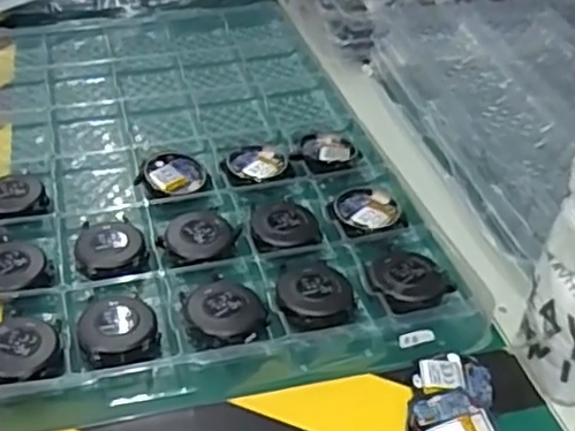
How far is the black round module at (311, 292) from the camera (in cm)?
41.1
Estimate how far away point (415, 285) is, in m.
0.416
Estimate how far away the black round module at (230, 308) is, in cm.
40.1
